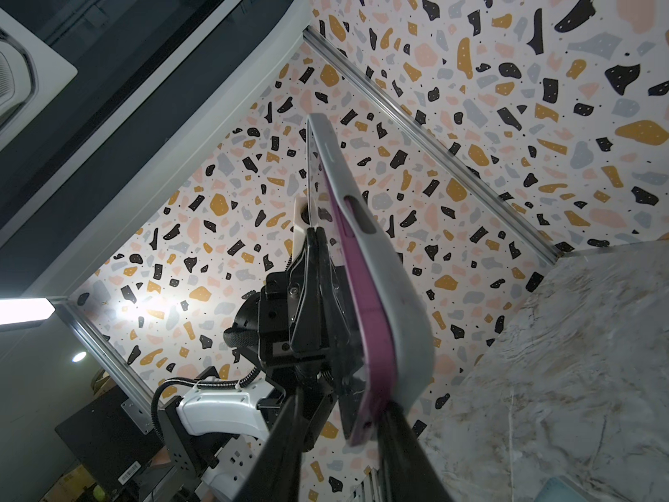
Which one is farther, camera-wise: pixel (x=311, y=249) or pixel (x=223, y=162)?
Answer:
pixel (x=223, y=162)
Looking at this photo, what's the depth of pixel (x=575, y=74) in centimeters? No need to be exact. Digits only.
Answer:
44
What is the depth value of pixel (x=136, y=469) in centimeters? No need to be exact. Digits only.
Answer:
79
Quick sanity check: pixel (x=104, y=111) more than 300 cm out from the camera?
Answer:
No
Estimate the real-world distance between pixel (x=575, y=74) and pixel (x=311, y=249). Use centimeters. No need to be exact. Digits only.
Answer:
54
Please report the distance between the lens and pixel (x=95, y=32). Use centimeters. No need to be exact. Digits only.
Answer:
178
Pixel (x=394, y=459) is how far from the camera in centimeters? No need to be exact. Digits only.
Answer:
7
